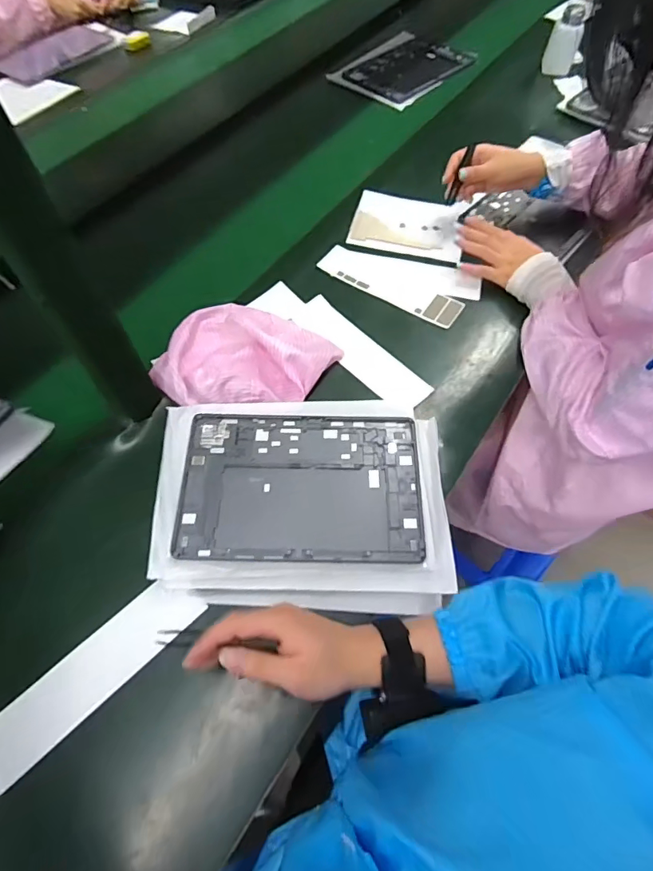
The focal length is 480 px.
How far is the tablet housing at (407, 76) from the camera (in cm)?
104.5
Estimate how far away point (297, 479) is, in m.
0.519
